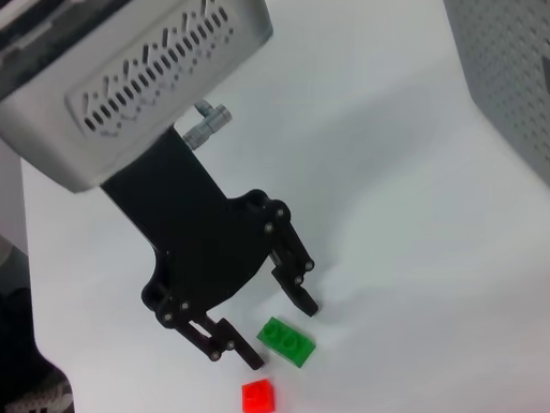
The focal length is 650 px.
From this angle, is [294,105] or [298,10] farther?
[298,10]

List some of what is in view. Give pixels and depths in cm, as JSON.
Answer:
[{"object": "green block", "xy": [286, 341], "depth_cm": 37.1}]

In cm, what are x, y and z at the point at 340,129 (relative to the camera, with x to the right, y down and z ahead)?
(4.8, -5.6, 47.3)

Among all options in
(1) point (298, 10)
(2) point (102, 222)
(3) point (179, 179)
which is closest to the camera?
(3) point (179, 179)

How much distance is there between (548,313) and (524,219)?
0.06m

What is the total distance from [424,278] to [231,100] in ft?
0.84

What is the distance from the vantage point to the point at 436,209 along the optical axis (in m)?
0.39

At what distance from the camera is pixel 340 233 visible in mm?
413

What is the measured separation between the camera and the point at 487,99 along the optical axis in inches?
15.24

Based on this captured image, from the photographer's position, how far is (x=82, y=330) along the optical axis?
459 millimetres

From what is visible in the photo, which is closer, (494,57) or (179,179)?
(179,179)

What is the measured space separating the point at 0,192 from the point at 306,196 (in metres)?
0.55

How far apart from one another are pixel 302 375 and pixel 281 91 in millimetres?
253

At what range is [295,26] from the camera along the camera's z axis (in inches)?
22.89

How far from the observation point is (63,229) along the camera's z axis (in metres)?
0.54

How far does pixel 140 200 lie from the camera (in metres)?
0.28

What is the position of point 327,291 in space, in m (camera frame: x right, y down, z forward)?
(0.032, 0.051, 0.390)

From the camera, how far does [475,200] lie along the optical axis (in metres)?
0.39
